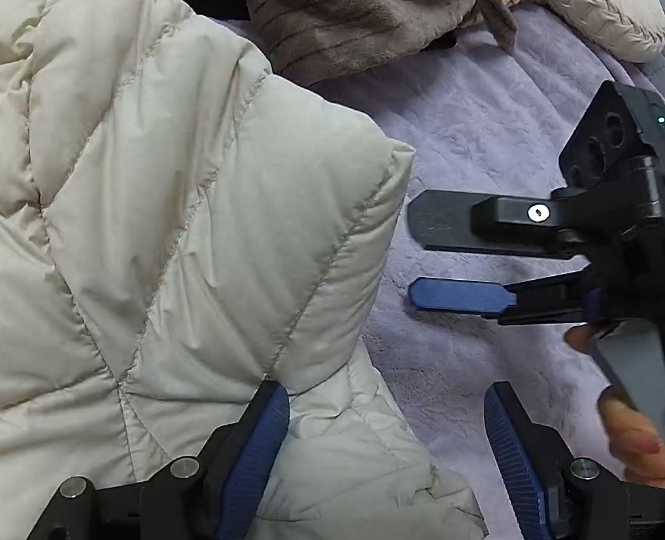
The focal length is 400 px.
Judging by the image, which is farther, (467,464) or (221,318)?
(467,464)

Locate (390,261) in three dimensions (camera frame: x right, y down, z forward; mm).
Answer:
(33, -5, 227)

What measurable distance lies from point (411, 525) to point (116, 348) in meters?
0.094

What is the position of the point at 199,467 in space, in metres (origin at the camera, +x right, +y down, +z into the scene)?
(-0.030, 0.041, 0.076)

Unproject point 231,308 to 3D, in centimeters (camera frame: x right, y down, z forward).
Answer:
(-2.9, 1.1, 11.2)

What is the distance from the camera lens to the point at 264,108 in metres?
0.116

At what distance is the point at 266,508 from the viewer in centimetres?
10.0

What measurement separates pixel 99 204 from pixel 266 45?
184 millimetres

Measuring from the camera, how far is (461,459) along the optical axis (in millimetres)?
195

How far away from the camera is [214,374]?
11.3 cm

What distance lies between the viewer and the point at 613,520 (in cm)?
4.7

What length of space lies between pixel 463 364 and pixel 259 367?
0.475 feet

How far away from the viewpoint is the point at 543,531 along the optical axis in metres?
0.055

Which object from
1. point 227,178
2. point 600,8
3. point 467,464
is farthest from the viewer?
point 600,8

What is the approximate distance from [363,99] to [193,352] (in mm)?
229

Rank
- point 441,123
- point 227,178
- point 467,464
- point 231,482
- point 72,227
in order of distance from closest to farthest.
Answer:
point 231,482, point 72,227, point 227,178, point 467,464, point 441,123

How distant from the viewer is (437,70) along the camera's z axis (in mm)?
338

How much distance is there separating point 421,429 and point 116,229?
0.169 metres

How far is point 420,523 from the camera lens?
88 millimetres

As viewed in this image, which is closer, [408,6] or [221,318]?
[221,318]

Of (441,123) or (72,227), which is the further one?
(441,123)

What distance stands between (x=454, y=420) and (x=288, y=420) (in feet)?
0.409

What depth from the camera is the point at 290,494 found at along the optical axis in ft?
0.330
